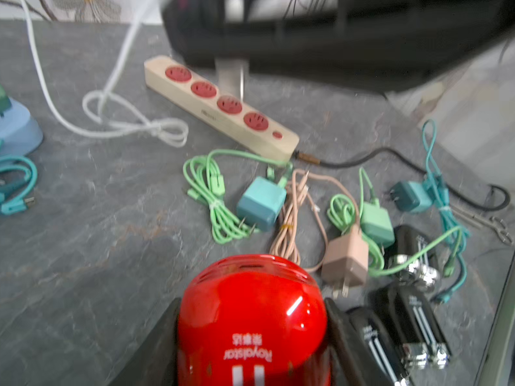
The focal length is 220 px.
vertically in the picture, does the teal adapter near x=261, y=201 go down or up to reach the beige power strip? Up.
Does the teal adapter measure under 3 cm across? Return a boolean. False
